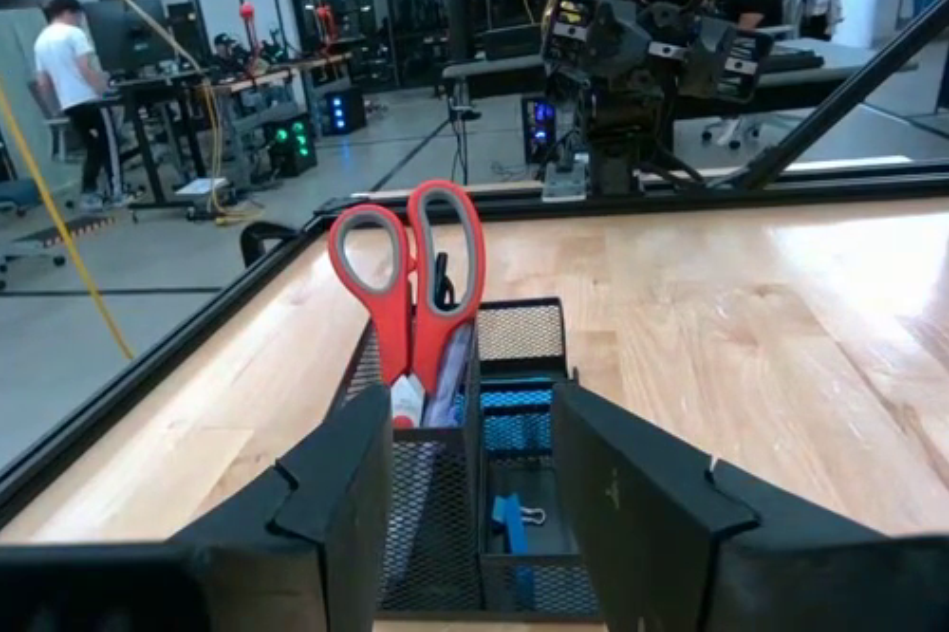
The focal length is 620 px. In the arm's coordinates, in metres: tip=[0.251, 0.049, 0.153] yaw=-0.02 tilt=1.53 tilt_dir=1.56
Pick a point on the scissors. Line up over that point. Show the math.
Scissors: at (429, 342)
Spot straight below the gripper: below the picture
Gap right in the picture ≈ -0.012 m
Gap up in the picture ≈ 0.156 m
Picture right, in the arm's axes = (cos(yaw), sin(yaw)) = (cos(-0.02), sin(-0.02)) = (1.000, -0.020)
Picture up, in the arm's axes = (-sin(yaw), cos(yaw)) = (0.020, 1.000)
Move = gap right · picture right + gap up · picture up = -0.012 · (1.000, -0.020) + 0.156 · (0.020, 1.000) = (-0.009, 0.156) m
Target = tip + move = (0.251, 0.049) + (-0.009, 0.156) = (0.242, 0.205) m
Length of the move = √((-0.009)² + 0.156²) = 0.156 m
Lined up already (within 0.02 m)? 0.156 ≥ 0.02, so no
